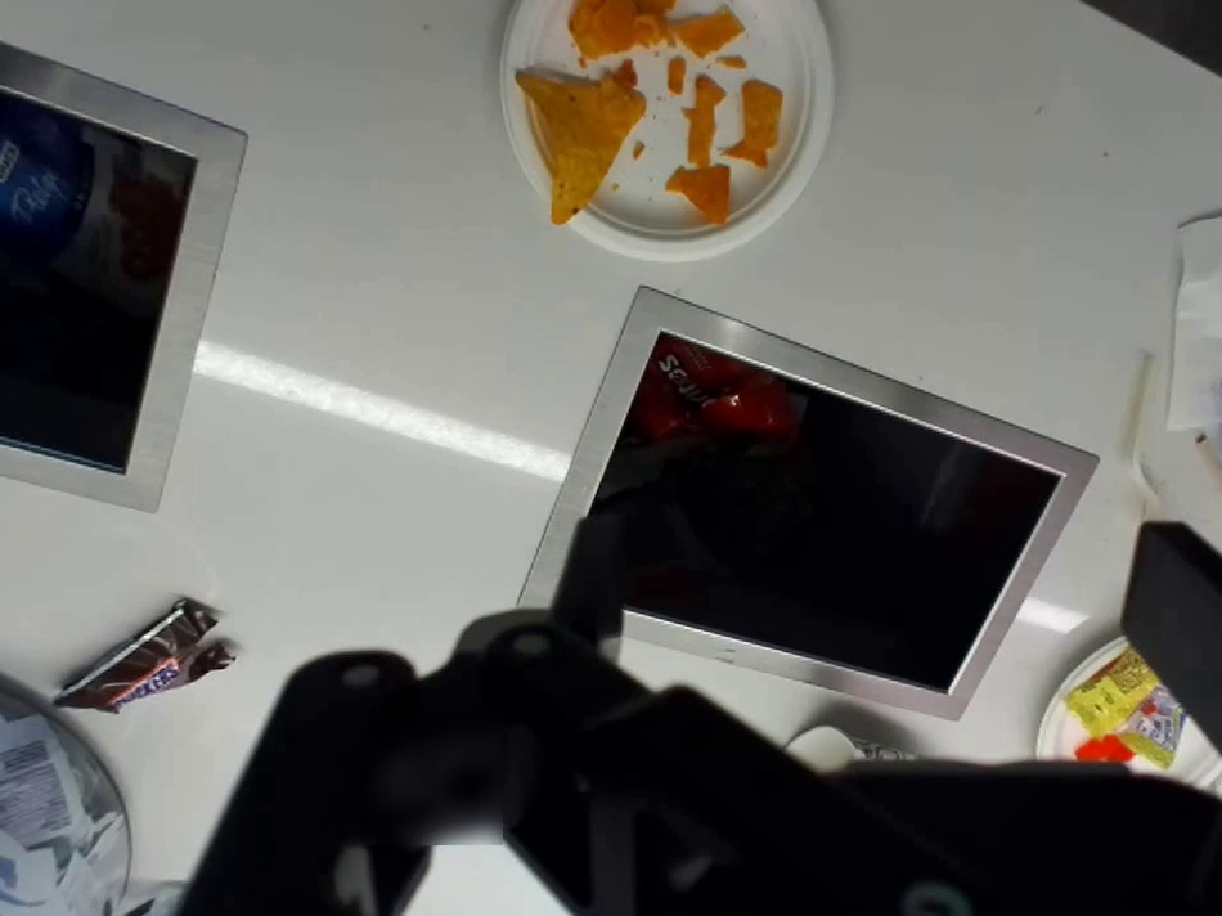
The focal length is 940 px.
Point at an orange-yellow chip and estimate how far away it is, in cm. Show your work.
Location: (759, 97)
Endpoints: (747, 160), (768, 83)
Apparent span = √((768 − 747)² + (160 − 83)²) = 80 px
Actual span ≈ 3.6 cm
Depth = focal length × actual span ÷ apparent span = 940 × 3.6 ÷ 80 = 42.3 cm
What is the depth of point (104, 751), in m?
0.499
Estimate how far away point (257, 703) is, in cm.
50.6
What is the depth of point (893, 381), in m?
0.510
